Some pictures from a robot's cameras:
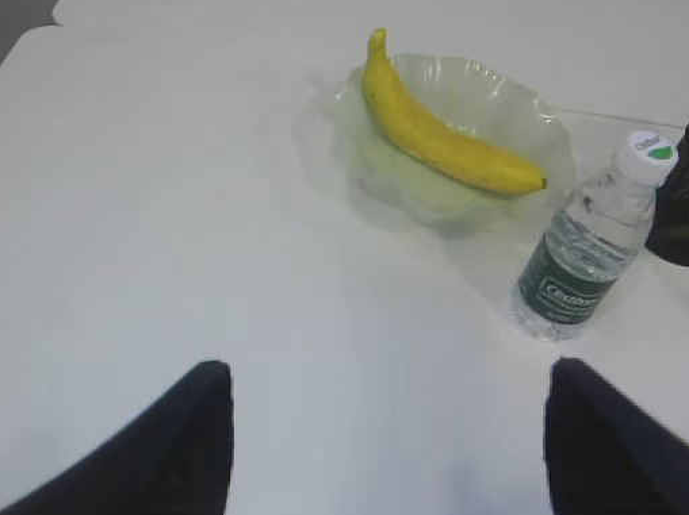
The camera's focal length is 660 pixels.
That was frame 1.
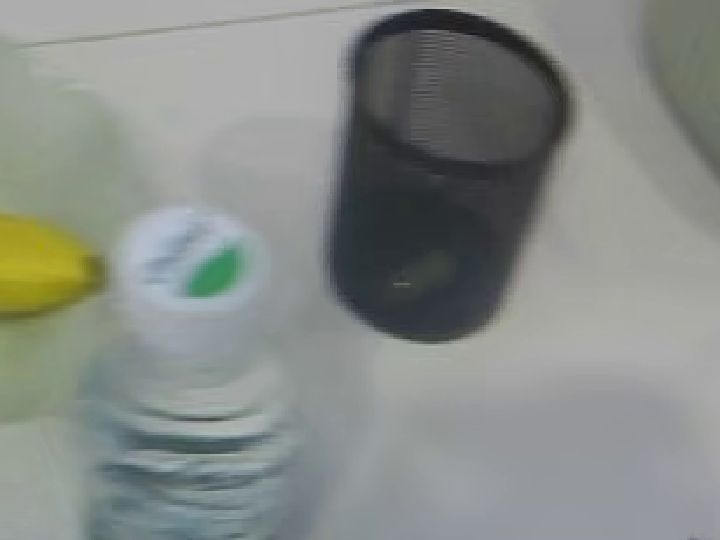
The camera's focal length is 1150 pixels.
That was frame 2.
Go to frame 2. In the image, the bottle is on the left.
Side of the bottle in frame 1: right.
